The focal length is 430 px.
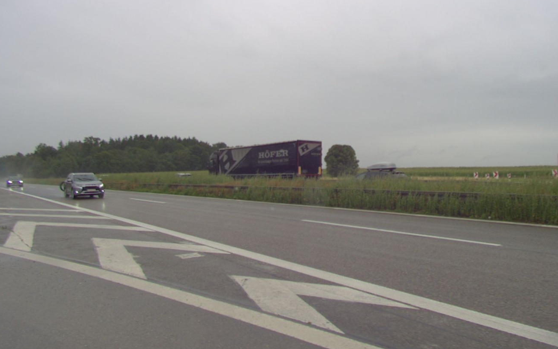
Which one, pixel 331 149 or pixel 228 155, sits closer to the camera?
pixel 331 149

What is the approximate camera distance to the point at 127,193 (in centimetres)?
4166

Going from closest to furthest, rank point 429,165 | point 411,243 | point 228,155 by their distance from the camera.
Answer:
point 411,243
point 429,165
point 228,155

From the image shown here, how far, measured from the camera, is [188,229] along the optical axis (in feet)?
38.2

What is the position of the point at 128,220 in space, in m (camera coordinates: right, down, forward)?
(-4.98, 1.49, 14.63)

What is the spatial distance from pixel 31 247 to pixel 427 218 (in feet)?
36.2

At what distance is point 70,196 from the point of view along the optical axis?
30.3 m

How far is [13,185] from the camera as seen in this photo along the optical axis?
72053 millimetres

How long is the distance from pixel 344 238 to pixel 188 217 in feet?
23.6

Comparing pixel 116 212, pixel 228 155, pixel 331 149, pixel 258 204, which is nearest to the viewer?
pixel 116 212

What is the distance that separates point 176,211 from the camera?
18258mm

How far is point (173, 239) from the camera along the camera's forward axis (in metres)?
9.90

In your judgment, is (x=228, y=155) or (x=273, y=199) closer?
(x=273, y=199)

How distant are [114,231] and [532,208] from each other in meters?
11.3

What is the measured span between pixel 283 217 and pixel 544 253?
7712 mm

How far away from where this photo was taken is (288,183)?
74.4 feet

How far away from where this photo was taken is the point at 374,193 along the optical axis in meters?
16.2

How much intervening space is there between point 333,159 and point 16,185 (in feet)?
203

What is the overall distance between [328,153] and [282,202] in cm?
1277

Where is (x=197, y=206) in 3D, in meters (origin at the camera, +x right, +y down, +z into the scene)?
(-3.71, 1.45, 20.07)

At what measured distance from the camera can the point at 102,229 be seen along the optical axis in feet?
39.7

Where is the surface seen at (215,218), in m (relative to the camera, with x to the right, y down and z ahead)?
(-2.03, 1.40, 14.11)

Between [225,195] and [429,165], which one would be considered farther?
[225,195]
